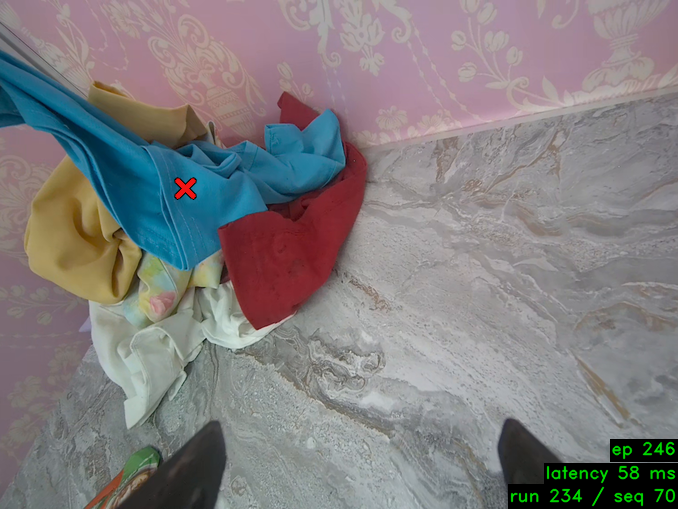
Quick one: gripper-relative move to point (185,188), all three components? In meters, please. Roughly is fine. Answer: Reaching point (185,188) means the fingers travel 0.15 m to the left, 0.02 m up and 0.22 m forward.
